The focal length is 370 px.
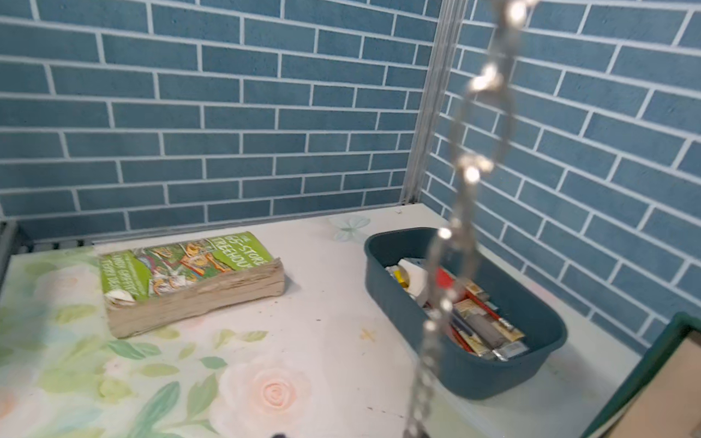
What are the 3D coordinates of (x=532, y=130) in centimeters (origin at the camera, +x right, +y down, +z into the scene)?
(30.1, -13.6, 62.9)

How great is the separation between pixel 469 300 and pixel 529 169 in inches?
10.75

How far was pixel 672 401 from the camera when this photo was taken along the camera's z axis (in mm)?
204

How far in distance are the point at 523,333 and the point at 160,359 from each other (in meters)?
0.425

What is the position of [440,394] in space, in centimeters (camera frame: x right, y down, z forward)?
(9.6, 17.6, 38.9)

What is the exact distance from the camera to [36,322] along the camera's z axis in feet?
1.242

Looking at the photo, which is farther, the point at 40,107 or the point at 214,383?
the point at 40,107

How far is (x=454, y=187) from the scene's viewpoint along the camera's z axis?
787 mm

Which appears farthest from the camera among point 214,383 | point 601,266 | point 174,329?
point 601,266

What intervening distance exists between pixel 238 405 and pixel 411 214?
1.748ft

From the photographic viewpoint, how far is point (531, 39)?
0.618m

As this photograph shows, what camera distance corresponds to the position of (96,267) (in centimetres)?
46.8

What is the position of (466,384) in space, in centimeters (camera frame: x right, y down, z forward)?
(11.9, 16.0, 37.7)

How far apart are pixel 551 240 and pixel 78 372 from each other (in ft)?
2.177

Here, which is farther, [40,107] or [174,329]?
[40,107]

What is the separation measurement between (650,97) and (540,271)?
11.02 inches

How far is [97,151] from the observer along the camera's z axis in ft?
1.760

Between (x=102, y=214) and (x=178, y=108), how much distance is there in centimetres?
20.0

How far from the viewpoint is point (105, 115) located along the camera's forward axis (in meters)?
0.523

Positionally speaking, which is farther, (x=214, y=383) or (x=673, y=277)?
(x=673, y=277)

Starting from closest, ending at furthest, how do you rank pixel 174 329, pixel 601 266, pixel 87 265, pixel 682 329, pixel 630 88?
pixel 682 329
pixel 174 329
pixel 87 265
pixel 630 88
pixel 601 266

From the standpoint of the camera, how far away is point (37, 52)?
45.9 centimetres

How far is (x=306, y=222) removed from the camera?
0.670 m
